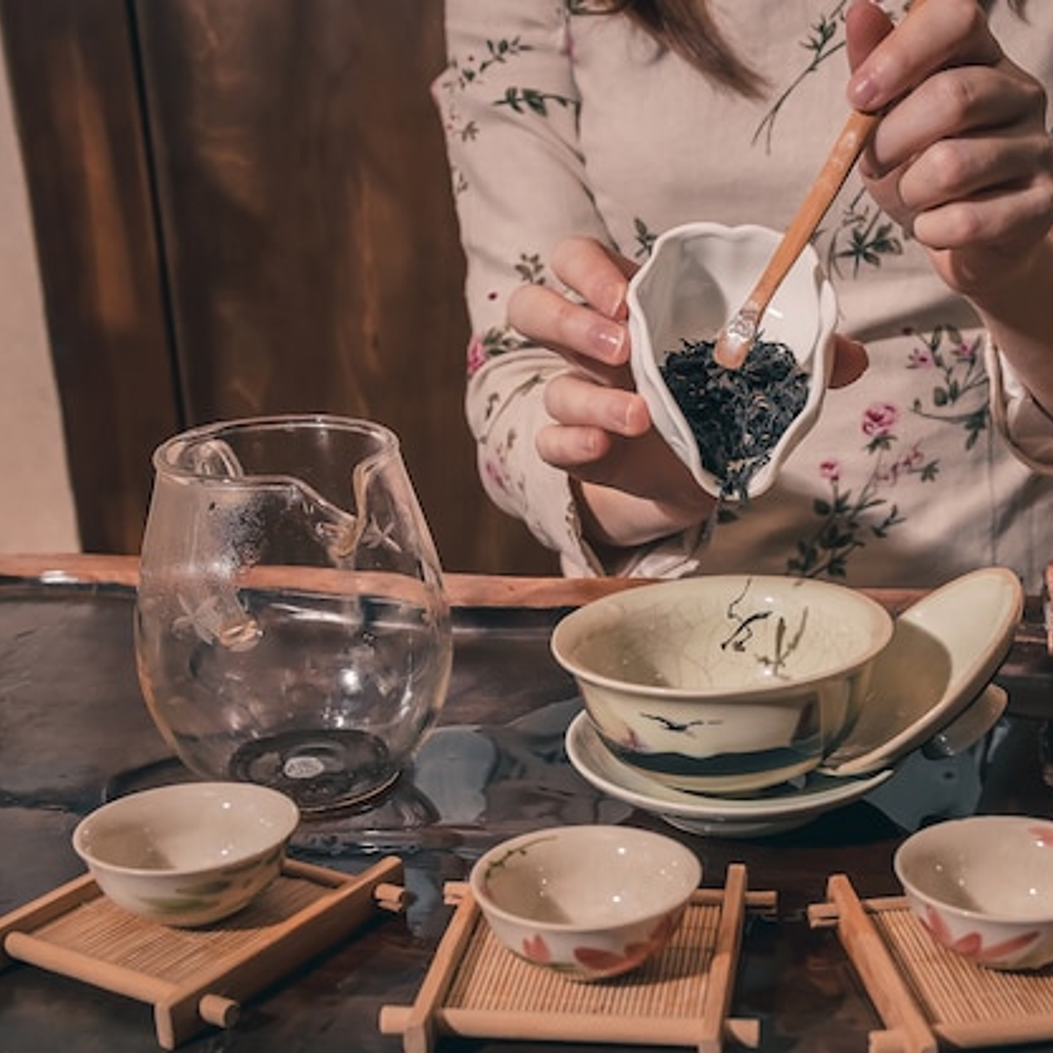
Prompt: Is the glass tea pitcher more than 200 mm wide, edge to edge? Return a boolean.
Response: false

Prompt: Width of the white ceramic bowl near x=723, y=675 greater than 120 mm? Return a boolean.
Response: false

